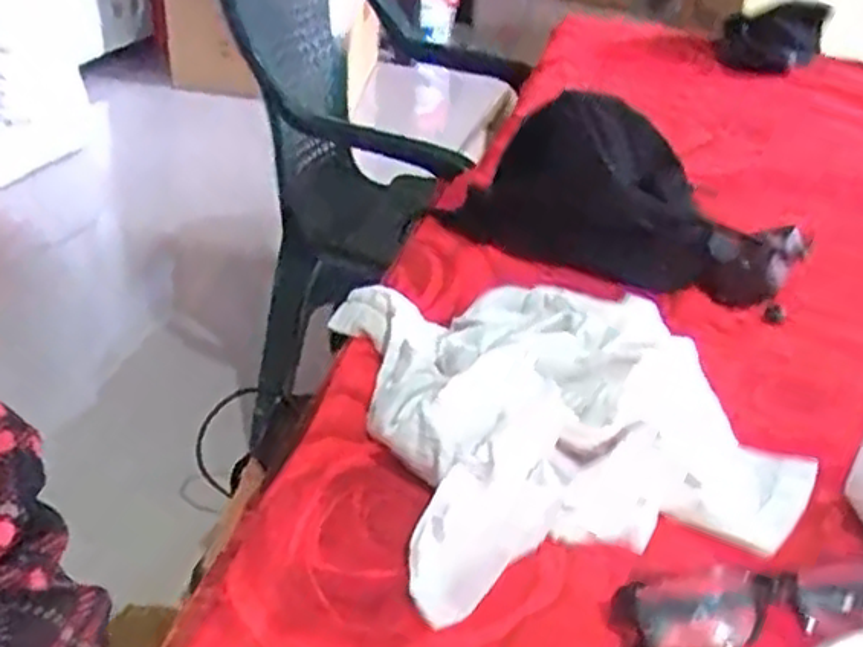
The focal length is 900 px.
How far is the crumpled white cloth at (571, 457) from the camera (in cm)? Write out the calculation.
Edges: (329, 323), (810, 497)
Physical span ≈ 28.7 cm
Span in pixels = √((810 − 329)² + (497 − 323)²) = 512 px
Depth = focal length × physical span / span in pixels = 900 × 28.7 / 512 = 50.4 cm
